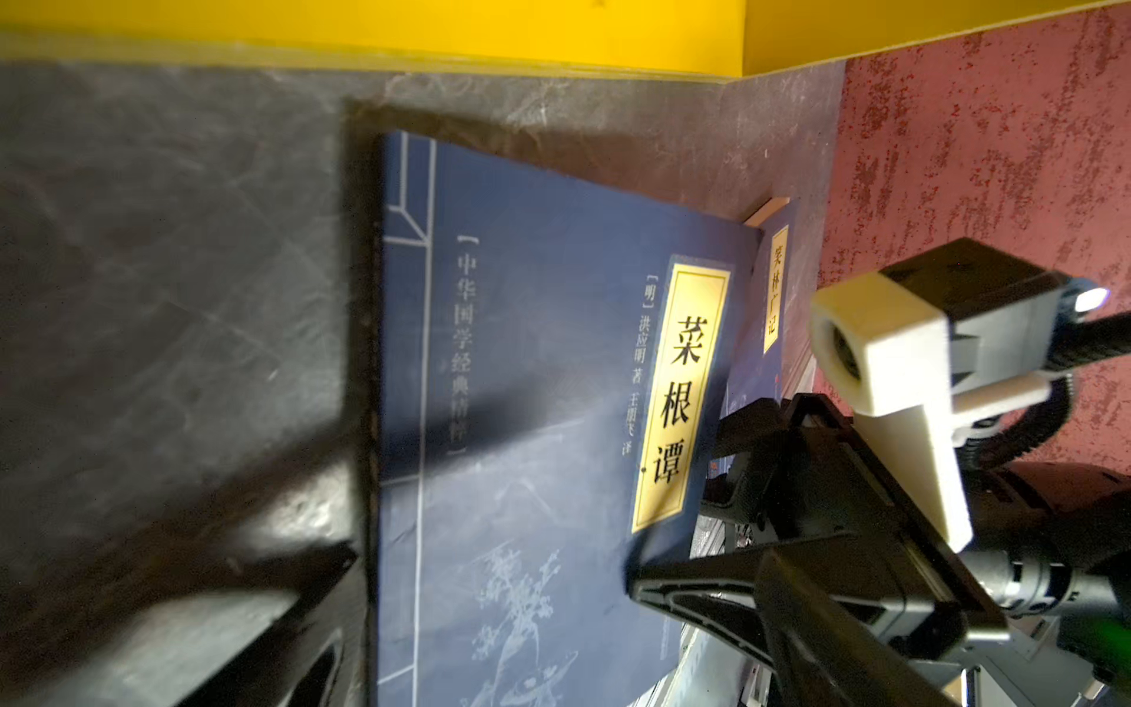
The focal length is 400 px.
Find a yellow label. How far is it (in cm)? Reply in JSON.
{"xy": [697, 288], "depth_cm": 13.9}
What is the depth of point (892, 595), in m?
0.12
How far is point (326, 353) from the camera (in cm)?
8.0
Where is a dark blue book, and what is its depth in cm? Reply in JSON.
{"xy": [575, 298], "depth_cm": 10.7}
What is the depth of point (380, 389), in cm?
8.2
